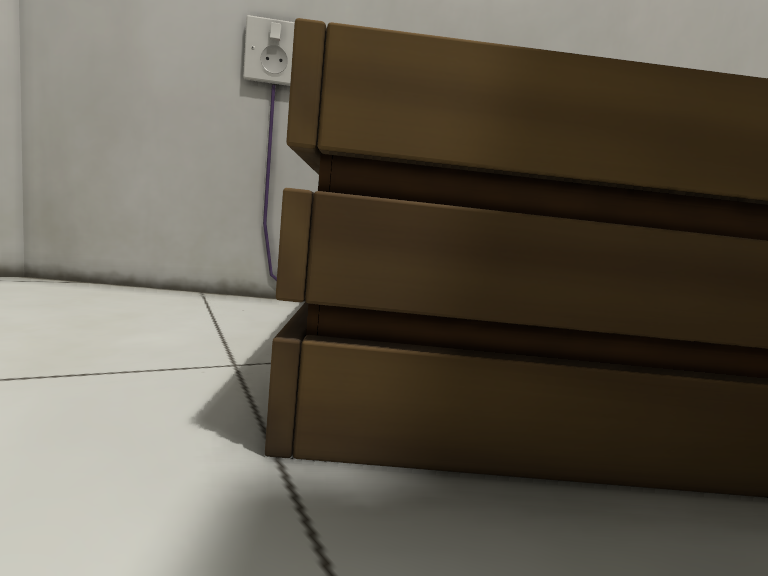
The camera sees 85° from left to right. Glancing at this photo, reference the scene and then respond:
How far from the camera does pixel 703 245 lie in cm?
21.8

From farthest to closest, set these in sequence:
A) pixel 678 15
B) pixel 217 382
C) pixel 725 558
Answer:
pixel 678 15 → pixel 217 382 → pixel 725 558

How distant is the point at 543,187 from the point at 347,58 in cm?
12.1

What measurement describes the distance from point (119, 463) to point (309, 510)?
0.102 metres

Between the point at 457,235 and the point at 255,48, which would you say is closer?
the point at 457,235

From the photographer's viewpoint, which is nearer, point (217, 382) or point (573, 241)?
point (573, 241)

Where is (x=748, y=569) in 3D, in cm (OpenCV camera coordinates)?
(16.1, 12.4, 18.4)

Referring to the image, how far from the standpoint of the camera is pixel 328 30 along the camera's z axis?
0.649 feet

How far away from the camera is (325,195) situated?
20.9 cm

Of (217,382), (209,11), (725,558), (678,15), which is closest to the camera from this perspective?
(725,558)

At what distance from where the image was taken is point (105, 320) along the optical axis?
0.451m

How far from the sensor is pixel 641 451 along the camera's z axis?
0.770 feet

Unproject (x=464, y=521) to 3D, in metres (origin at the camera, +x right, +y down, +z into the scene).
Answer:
(0.038, 0.109, 0.195)

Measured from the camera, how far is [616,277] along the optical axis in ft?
0.719

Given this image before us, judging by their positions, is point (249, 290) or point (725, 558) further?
point (249, 290)

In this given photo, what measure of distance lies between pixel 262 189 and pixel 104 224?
0.241 metres

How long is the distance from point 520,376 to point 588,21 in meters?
0.666

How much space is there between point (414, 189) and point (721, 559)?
22.5 cm

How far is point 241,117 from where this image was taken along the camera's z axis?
2.036ft

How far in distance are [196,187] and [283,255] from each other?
1.630ft

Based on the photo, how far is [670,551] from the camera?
190 mm

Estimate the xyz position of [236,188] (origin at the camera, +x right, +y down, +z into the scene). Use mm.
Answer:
(-225, -152, 635)

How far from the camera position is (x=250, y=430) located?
0.839ft
